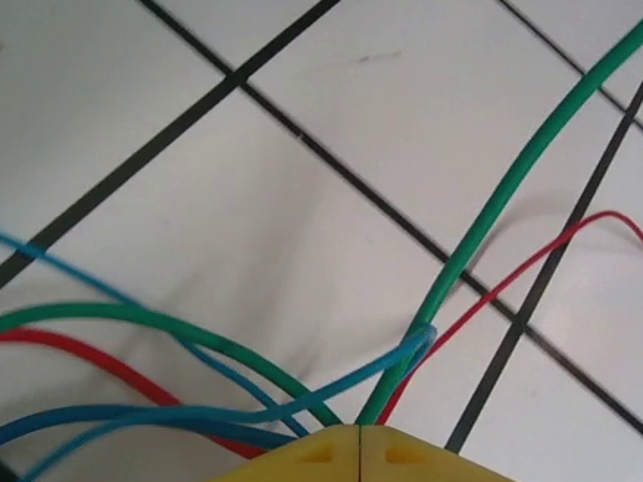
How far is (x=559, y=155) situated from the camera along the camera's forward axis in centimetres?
18.3

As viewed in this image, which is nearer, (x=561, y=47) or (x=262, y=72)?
(x=262, y=72)

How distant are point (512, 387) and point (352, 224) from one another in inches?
2.32

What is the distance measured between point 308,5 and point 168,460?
0.13 m

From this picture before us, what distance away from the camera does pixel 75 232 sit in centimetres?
12.6

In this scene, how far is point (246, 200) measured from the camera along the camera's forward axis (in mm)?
142

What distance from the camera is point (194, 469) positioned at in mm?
117

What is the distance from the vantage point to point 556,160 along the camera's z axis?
0.18 metres

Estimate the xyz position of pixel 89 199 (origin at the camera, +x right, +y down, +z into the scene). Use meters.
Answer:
(-0.051, -0.009, 0.130)

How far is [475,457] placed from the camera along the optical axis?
5.39 inches

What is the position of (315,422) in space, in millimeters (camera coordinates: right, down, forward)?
(-1, 40, 129)

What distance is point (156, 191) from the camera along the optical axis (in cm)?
13.6

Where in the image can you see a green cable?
(576, 93)

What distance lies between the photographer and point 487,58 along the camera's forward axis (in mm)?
188

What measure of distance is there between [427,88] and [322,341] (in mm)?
86

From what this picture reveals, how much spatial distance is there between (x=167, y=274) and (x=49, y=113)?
1.79 inches

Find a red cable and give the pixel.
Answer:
[570,234]

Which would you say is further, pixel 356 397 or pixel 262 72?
pixel 262 72

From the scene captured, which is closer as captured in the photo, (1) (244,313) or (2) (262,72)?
(1) (244,313)
